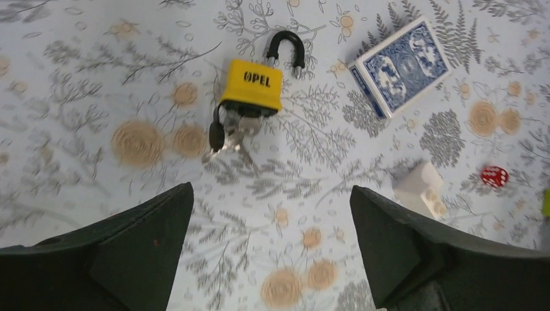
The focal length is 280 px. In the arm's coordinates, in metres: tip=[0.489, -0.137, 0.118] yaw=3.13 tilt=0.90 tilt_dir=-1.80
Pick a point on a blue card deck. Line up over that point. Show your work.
Blue card deck: at (402, 65)
Spot straight below the gripper: (243, 179)
Error right in the picture ≈ 0.146 m
Error up in the picture ≈ 0.107 m
Picture right, in the arm's axes = (cos(yaw), sin(yaw)) = (cos(3.13), sin(3.13)) = (-1.000, 0.012)
Picture up, in the arm's axes = (-sin(yaw), cos(yaw)) = (-0.012, -1.000)
Move = error right × picture right + error up × picture up = 0.146 × (-1.000, 0.012) + 0.107 × (-0.012, -1.000) = (-0.147, -0.105) m
Target = tip + move = (0.489, -0.137) + (-0.147, -0.105) = (0.342, -0.242) m
Length of the move = √((-0.147)² + (-0.105)²) = 0.181 m
Lined up already (within 0.02 m)? 0.181 ≥ 0.02, so no
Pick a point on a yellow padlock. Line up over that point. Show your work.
Yellow padlock: at (253, 84)
Spot straight below the gripper: (243, 179)
Error right in the picture ≈ 0.002 m
Error up in the picture ≈ 0.076 m
Picture right, in the arm's axes = (cos(yaw), sin(yaw)) = (cos(3.13), sin(3.13)) = (-1.000, 0.012)
Picture up, in the arm's axes = (-sin(yaw), cos(yaw)) = (-0.012, -1.000)
Move = error right × picture right + error up × picture up = 0.002 × (-1.000, 0.012) + 0.076 × (-0.012, -1.000) = (-0.003, -0.076) m
Target = tip + move = (0.489, -0.137) + (-0.003, -0.076) = (0.486, -0.213) m
Length of the move = √((-0.003)² + (-0.076)²) = 0.076 m
Lined up already (within 0.02 m)? 0.076 ≥ 0.02, so no
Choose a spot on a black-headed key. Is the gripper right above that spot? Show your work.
Black-headed key: at (217, 135)
Spot straight below the gripper: (243, 179)
Error right in the picture ≈ -0.024 m
Error up in the picture ≈ 0.036 m
Picture right, in the arm's axes = (cos(yaw), sin(yaw)) = (cos(3.13), sin(3.13)) = (-1.000, 0.012)
Picture up, in the arm's axes = (-sin(yaw), cos(yaw)) = (-0.012, -1.000)
Move = error right × picture right + error up × picture up = -0.024 × (-1.000, 0.012) + 0.036 × (-0.012, -1.000) = (0.024, -0.036) m
Target = tip + move = (0.489, -0.137) + (0.024, -0.036) = (0.513, -0.173) m
Length of the move = √(0.024² + (-0.036)²) = 0.043 m
Lined up (within 0.02 m)? 0.043 ≥ 0.02, so no
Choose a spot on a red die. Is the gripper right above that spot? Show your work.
Red die: at (494, 176)
Spot straight below the gripper: (243, 179)
Error right in the picture ≈ 0.274 m
Error up in the picture ≈ -0.001 m
Picture right, in the arm's axes = (cos(yaw), sin(yaw)) = (cos(3.13), sin(3.13)) = (-1.000, 0.012)
Picture up, in the arm's axes = (-sin(yaw), cos(yaw)) = (-0.012, -1.000)
Move = error right × picture right + error up × picture up = 0.274 × (-1.000, 0.012) + (-0.001) × (-0.012, -1.000) = (-0.274, 0.004) m
Target = tip + move = (0.489, -0.137) + (-0.274, 0.004) = (0.215, -0.133) m
Length of the move = √((-0.274)² + 0.004²) = 0.274 m
Lined up (within 0.02 m)? 0.274 ≥ 0.02, so no
